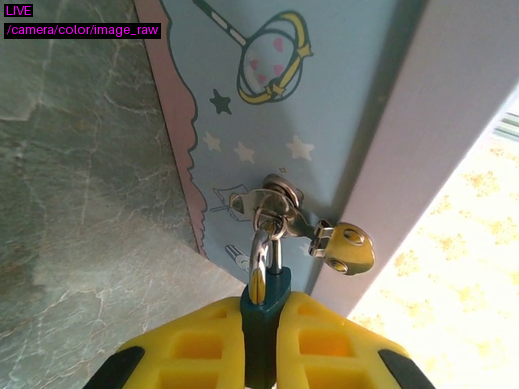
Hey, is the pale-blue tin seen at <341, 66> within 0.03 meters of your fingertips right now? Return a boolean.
false
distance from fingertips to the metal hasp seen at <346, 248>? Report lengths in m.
0.034
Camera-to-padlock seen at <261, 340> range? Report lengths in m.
0.076
